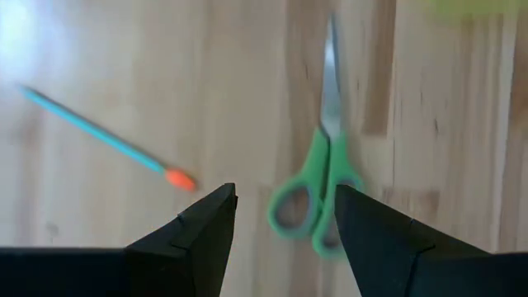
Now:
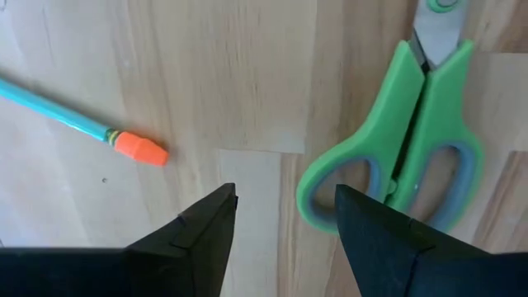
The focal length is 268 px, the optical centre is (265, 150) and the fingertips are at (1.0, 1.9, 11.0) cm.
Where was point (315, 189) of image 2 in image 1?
[278, 206]
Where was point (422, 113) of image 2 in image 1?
[330, 161]
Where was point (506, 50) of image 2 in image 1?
[365, 133]
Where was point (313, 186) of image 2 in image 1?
[277, 204]
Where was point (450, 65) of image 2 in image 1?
[338, 138]
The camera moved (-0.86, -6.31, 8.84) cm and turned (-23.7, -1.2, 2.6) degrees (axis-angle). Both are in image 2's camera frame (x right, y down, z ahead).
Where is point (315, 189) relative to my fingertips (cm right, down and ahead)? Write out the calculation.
Match in image 1: (278, 206)
Lens distortion: small
With the camera's turn undone = (278, 206) rotated by (23.7, 1.2, -2.6) degrees = (284, 93)
Parallax in y = 93 − 189 = -96 px
Pixels from centre = 93 − 150 = -57 px
Depth = (focal length × move down − pixels from centre × move ahead) / parallax = (268 × (-6.31) − (-57) × 8.84) / (-96) = (-1691.08 − (-503.88)) / (-96) = -1187.2 / (-96) = 12.4 cm
Right of the camera = (x − centre x) × depth / focal length = (315 − 265) × 12.4 / 268 = 2.3 cm
Down from the camera = (y − centre y) × depth / focal length = (189 − 150) × 12.4 / 268 = 1.8 cm
From the fingertips = (right, down, depth) − fingertips = (2.3, 1.8, 12.4) − (1.0, 1.9, 11.0) = (1.3, -0.1, 1.4) cm
Between the fingers? maybe
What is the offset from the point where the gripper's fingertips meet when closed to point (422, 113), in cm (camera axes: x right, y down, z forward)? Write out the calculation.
Match in image 1: (330, 161)
Lens distortion: small
With the camera's turn undone = (330, 161) rotated by (23.7, 1.2, -2.6) degrees = (339, 42)
Parallax in x = 339 − 422 = -83 px
Pixels from centre = 339 − 265 = 74 px
Depth = (focal length × move right − pixels from centre × move ahead) / parallax = (268 × (-0.86) − 74 × 8.84) / (-83) = (-230.48 − 654.16) / (-83) = -884.64 / (-83) = 10.7 cm
Right of the camera = (x − centre x) × depth / focal length = (422 − 265) × 10.7 / 268 = 6.3 cm
Down from the camera = (y − centre y) × depth / focal length = (113 − 150) × 10.7 / 268 = -1.5 cm
From the fingertips = (right, down, depth) − fingertips = (6.3, -1.5, 10.7) − (1.0, 1.9, 11.0) = (5.3, -3.4, -0.3) cm
Between the fingers? no
